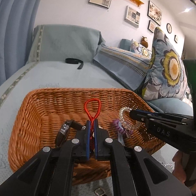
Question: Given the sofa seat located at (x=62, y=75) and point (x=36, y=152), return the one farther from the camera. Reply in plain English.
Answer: It's the sofa seat located at (x=62, y=75).

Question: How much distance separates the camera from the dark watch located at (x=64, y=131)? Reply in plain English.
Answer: It's roughly 12.0 centimetres from the lens.

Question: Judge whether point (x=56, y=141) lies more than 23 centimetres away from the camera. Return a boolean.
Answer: False

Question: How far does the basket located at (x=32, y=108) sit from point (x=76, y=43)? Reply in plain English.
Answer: Around 96.5 centimetres.

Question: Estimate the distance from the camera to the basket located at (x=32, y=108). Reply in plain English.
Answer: 15.5 centimetres from the camera.

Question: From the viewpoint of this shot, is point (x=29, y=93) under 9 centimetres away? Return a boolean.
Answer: False

